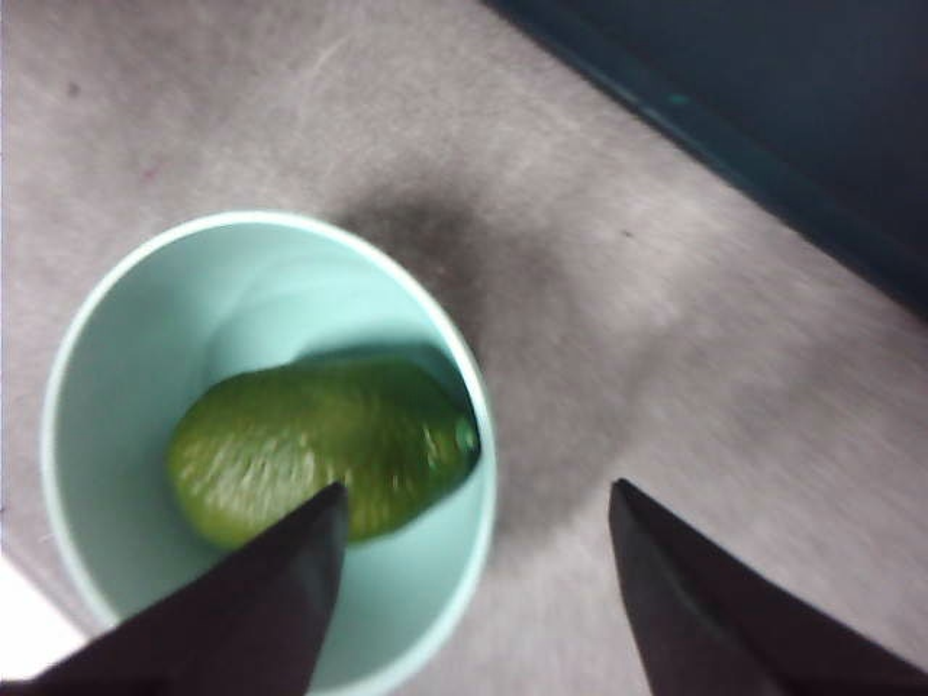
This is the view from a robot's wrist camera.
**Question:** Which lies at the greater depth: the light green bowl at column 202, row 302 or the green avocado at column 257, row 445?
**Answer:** the light green bowl

